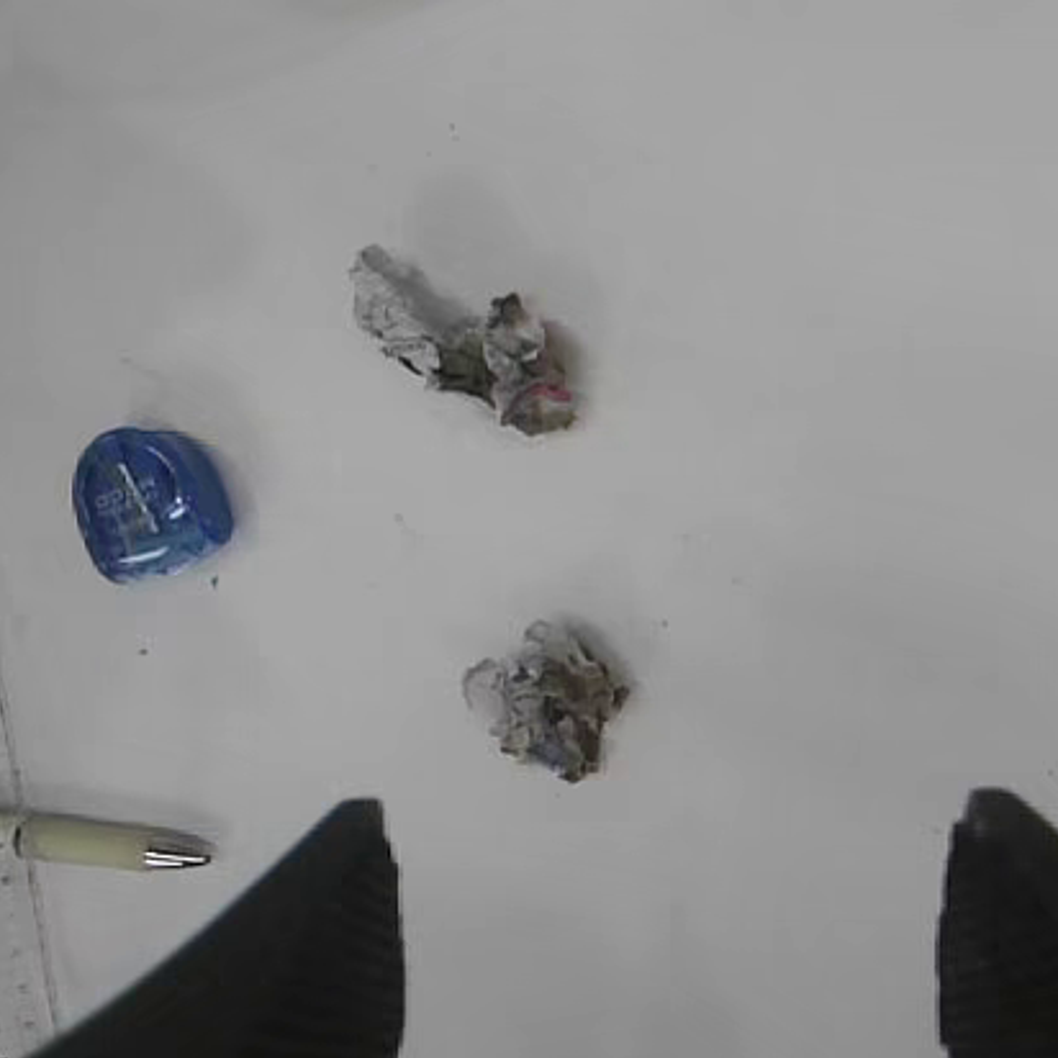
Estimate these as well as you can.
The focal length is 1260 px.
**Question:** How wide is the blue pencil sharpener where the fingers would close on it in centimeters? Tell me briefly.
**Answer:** Maybe 3.9 centimeters.

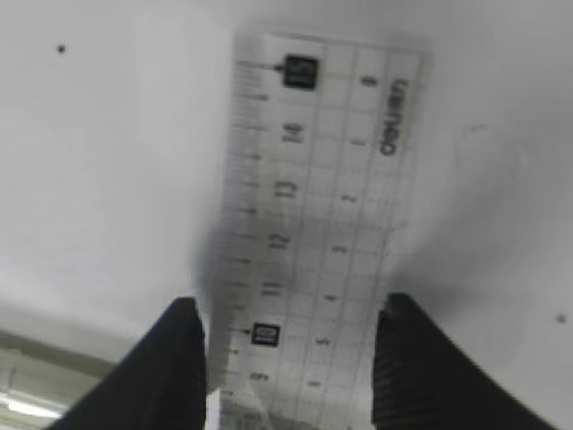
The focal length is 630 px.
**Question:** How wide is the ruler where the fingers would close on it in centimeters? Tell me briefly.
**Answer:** Maybe 3.1 centimeters.

